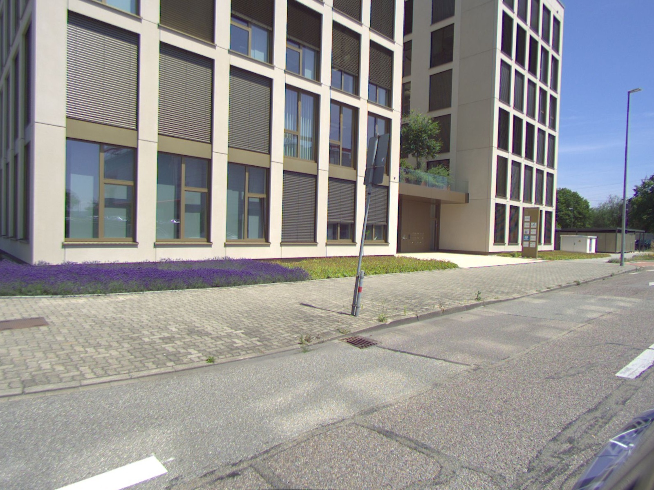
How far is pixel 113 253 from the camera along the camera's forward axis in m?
12.3

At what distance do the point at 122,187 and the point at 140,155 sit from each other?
1204 mm

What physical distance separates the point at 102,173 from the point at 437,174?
2514cm

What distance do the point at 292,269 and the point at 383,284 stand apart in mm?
2791

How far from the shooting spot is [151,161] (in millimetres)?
12964

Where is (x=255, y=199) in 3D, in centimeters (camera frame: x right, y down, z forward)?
(-297, -181, 1666)

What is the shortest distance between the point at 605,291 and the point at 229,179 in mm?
13162

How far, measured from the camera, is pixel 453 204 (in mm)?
33563

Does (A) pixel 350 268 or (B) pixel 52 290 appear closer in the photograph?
(B) pixel 52 290

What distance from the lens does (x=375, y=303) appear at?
9.16 metres

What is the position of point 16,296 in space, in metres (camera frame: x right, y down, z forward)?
(-6.15, 0.98, 7.62)

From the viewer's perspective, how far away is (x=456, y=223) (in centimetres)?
3305

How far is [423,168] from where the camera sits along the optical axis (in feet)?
115

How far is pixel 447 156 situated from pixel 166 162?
25.6 m

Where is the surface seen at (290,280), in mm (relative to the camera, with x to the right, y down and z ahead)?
(-1115, 1015, 12064)

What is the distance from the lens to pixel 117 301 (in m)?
7.88

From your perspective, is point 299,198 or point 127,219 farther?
point 299,198

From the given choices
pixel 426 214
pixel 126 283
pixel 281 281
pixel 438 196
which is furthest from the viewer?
pixel 426 214

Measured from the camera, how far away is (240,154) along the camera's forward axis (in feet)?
50.9

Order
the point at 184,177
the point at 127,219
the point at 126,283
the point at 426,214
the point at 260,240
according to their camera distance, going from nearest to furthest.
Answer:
the point at 126,283 → the point at 127,219 → the point at 184,177 → the point at 260,240 → the point at 426,214

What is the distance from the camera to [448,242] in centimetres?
3390

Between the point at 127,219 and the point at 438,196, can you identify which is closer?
the point at 127,219

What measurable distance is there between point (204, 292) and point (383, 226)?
14521 mm
